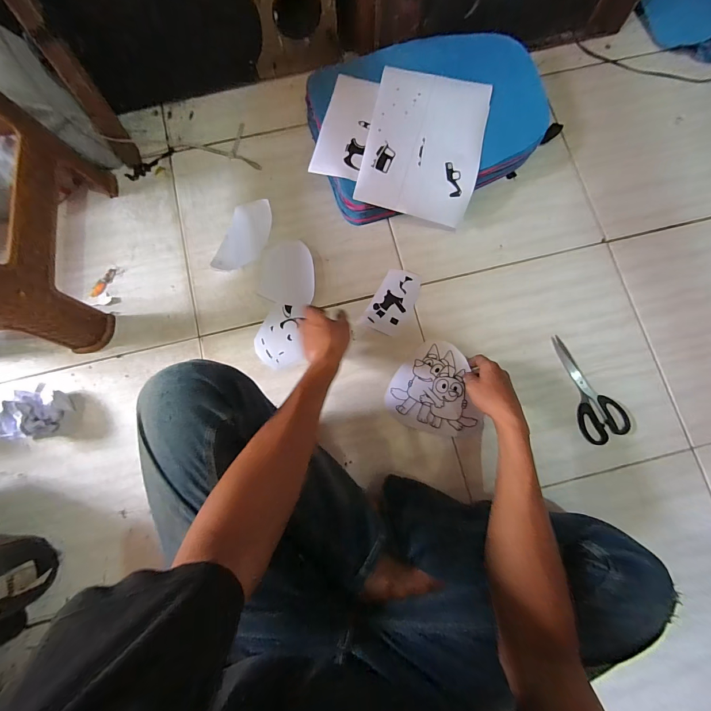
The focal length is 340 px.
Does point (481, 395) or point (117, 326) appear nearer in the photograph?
point (481, 395)

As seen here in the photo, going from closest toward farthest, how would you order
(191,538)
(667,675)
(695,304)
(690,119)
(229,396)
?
(191,538) < (229,396) < (667,675) < (695,304) < (690,119)

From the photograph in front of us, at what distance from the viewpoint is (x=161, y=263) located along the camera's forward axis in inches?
25.35

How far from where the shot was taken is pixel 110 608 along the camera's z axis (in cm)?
22.9

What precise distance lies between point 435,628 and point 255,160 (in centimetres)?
83.3

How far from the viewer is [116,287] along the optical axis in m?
0.64

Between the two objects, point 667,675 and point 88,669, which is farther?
point 667,675

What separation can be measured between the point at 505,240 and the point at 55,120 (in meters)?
0.84

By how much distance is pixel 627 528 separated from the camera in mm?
552

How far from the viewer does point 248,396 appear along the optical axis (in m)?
0.41

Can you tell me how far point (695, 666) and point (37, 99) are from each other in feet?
4.57

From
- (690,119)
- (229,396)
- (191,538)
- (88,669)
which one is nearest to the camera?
(88,669)

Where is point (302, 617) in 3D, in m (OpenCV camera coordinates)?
(-0.063, 0.311, 0.401)

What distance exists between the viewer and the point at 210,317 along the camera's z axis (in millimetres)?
626

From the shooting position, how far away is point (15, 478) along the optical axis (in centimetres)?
56.7

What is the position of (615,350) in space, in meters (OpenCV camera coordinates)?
(0.464, -0.009, 0.603)

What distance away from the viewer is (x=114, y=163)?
67.1 centimetres

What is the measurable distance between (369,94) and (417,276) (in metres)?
0.36

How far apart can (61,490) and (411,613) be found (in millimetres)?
590

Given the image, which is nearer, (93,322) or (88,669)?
(88,669)

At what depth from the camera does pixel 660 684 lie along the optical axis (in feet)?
1.74

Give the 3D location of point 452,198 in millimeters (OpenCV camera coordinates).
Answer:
(177, -287, 616)

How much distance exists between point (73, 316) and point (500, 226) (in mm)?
775
